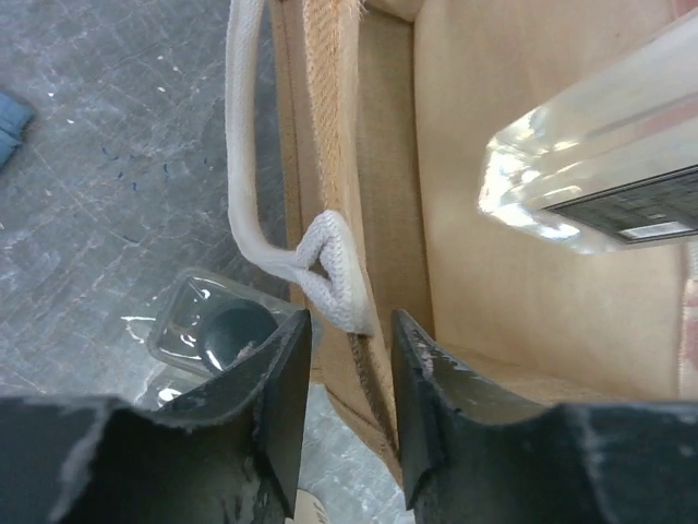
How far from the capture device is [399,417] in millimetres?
125

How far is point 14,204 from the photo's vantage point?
0.315 meters

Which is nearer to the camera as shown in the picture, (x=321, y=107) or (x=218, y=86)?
(x=321, y=107)

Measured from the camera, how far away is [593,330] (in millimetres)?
229

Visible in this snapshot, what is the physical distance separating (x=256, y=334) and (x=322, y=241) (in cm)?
7.5

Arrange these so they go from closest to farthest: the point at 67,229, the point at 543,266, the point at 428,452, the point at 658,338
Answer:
the point at 428,452
the point at 658,338
the point at 543,266
the point at 67,229

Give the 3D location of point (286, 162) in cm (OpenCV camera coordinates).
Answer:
(-5.9, -8.3, 35.9)

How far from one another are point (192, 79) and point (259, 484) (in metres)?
0.359

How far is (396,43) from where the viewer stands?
39.8 centimetres

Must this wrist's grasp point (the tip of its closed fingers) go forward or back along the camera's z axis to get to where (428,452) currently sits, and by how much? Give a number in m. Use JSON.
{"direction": "back", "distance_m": 0.071}

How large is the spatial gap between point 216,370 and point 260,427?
11.5cm

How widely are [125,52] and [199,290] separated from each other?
26.1 centimetres

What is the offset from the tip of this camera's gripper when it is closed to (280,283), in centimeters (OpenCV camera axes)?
(-6.1, 0.0, 21.4)

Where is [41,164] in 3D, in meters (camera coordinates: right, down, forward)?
(-0.239, -0.074, 0.321)

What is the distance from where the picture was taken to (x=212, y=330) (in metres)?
0.179

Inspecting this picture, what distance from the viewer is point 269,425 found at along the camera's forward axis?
81 millimetres

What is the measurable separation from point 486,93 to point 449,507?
31.0 cm

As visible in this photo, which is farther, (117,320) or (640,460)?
(117,320)

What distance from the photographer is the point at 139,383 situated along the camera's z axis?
33.0cm

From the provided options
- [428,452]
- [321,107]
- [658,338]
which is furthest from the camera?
[658,338]

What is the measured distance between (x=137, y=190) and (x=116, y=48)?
0.116m

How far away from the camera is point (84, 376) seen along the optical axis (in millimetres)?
321

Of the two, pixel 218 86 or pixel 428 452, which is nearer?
pixel 428 452

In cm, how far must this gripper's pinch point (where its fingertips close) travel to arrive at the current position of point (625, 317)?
15.5

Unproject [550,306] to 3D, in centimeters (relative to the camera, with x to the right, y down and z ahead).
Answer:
(11.7, 2.7, 25.5)

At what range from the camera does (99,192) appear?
33.0cm

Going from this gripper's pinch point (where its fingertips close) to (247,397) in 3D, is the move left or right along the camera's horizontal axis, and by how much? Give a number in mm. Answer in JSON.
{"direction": "left", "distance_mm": 17}
